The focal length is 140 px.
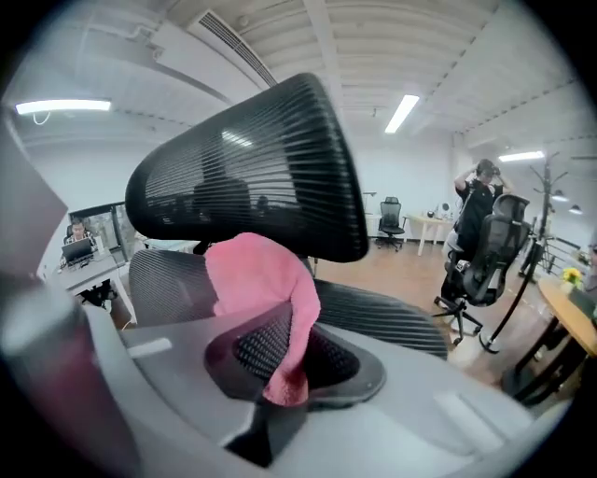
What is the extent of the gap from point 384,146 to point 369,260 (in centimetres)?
265.5

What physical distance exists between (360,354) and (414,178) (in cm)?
395.2

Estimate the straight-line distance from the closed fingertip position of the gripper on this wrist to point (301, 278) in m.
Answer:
0.020

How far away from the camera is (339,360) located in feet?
0.214

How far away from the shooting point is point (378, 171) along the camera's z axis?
9.454 ft

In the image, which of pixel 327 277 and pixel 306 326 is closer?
pixel 306 326

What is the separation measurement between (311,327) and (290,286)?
0.119 ft

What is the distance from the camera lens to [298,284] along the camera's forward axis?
11.2cm

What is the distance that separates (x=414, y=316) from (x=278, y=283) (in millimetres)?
111

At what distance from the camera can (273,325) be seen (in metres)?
0.081

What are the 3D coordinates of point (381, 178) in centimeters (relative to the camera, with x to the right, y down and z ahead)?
(193.7, -129.2, 289.4)

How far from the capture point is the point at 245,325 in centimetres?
6.7

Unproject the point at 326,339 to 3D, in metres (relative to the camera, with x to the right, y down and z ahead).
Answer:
(0.018, 0.068, 0.078)

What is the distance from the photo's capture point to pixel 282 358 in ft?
0.290

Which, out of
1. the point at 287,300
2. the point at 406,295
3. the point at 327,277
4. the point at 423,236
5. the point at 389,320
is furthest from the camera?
the point at 423,236

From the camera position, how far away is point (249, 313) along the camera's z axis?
8.3 cm

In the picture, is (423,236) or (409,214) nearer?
(423,236)

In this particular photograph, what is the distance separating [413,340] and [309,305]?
0.080 meters

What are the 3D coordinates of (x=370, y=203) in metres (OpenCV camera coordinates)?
(1.712, -0.740, 3.115)

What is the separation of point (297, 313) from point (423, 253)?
11.641 feet

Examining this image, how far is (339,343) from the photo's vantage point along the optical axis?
7.0 centimetres

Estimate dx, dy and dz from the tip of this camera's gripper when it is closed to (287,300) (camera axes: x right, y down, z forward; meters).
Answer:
(-0.002, 0.001, 0.002)

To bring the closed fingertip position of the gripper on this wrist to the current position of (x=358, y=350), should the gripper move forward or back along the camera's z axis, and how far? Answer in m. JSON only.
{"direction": "back", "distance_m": 0.047}

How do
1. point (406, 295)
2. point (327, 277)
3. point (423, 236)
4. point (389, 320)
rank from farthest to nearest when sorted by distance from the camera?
1. point (423, 236)
2. point (327, 277)
3. point (406, 295)
4. point (389, 320)

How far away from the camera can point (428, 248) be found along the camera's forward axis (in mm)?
2597

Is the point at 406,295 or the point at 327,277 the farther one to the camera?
the point at 327,277

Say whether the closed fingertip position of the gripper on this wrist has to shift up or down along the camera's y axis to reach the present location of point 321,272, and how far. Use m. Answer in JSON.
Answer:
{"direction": "down", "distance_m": 0.528}
